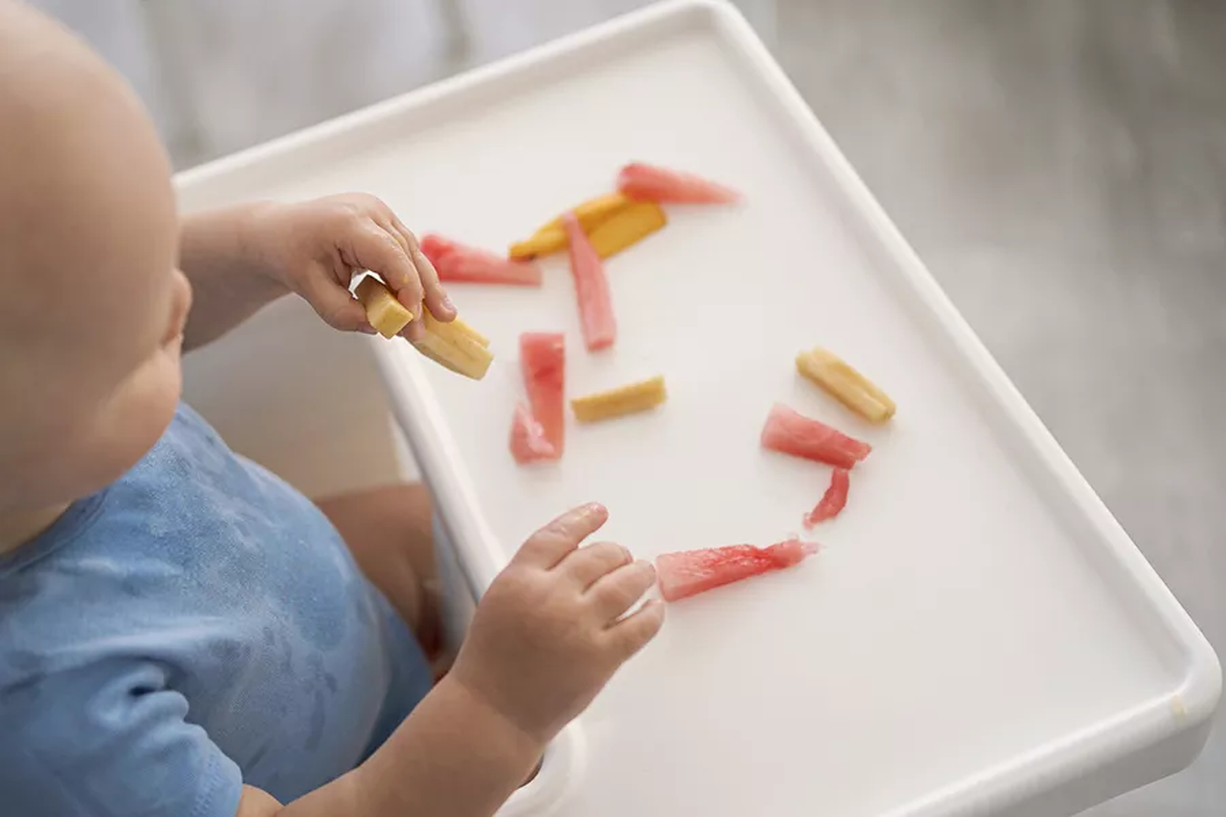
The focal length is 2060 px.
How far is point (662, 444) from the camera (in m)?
0.853
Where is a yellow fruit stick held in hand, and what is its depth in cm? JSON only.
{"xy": [436, 335], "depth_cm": 80.7}
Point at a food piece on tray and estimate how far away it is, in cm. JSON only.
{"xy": [725, 565], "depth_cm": 80.7}
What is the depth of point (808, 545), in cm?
81.3
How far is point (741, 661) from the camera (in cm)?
79.1
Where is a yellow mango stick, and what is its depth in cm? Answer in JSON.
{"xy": [620, 401], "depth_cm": 86.0}
